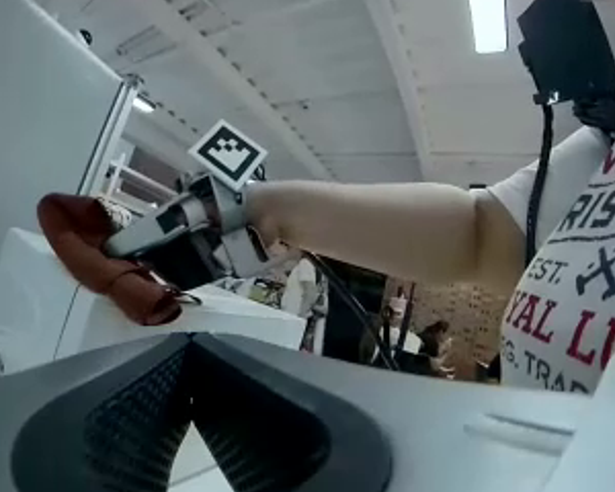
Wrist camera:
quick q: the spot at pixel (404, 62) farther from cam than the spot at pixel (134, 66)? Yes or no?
No
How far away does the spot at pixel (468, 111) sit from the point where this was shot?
2.86 metres
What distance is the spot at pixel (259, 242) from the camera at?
0.32 metres
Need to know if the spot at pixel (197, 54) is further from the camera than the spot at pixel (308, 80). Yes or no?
No
